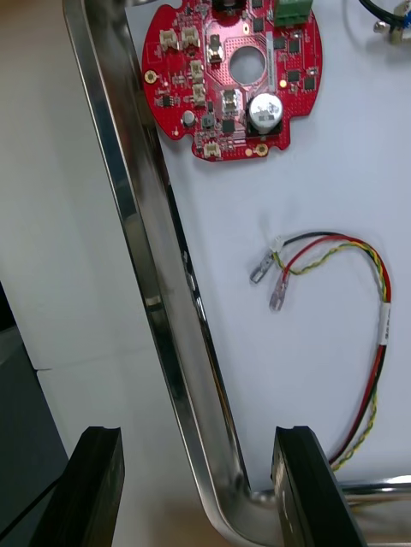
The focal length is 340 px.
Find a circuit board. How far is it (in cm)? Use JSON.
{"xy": [214, 95], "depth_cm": 17.1}
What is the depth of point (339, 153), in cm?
17.2
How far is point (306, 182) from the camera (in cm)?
17.7
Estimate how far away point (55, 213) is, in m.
0.214
